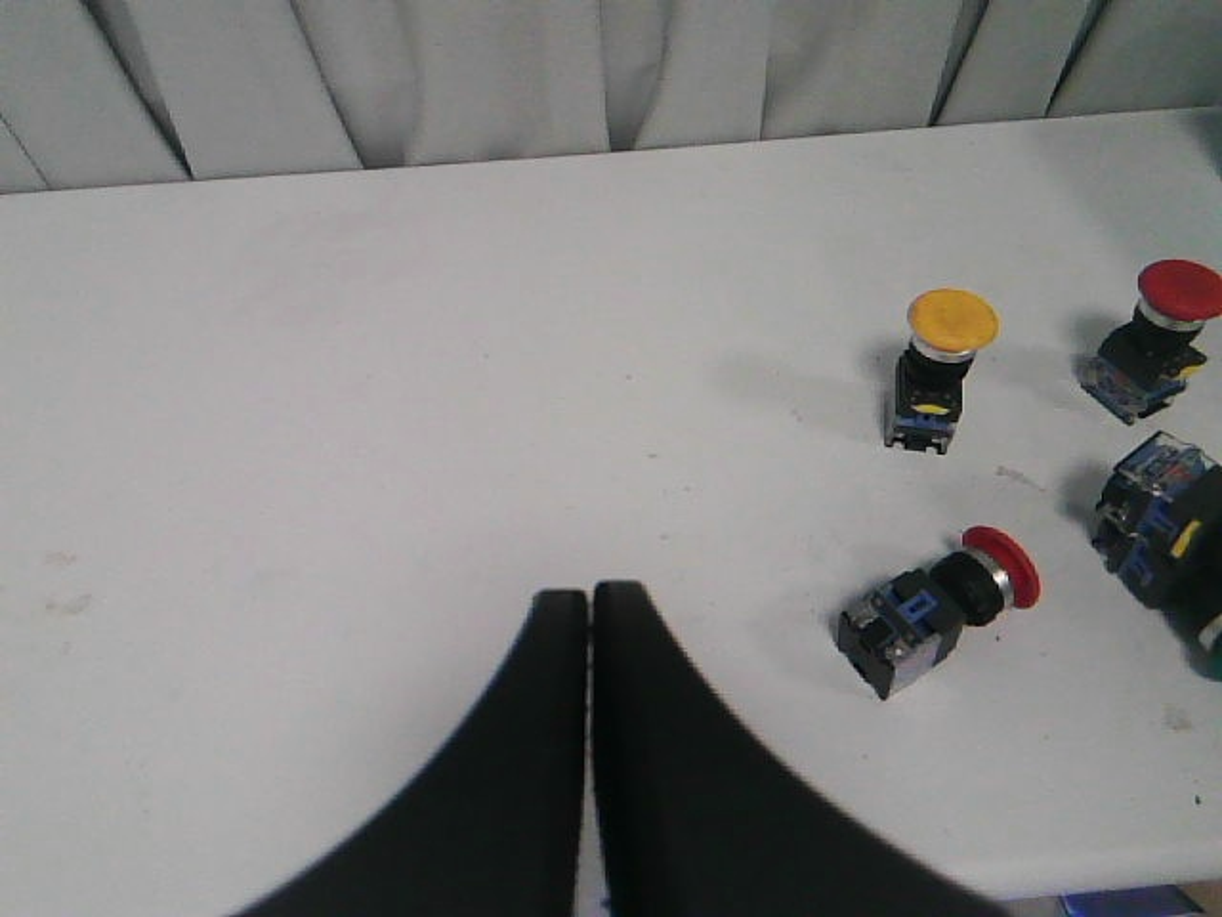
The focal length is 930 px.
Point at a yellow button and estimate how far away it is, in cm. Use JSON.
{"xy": [951, 319], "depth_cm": 40.7}
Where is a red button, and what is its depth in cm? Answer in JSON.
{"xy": [1177, 287], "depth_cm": 42.0}
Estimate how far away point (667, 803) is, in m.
0.070
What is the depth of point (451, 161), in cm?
62.0
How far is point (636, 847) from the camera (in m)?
0.071
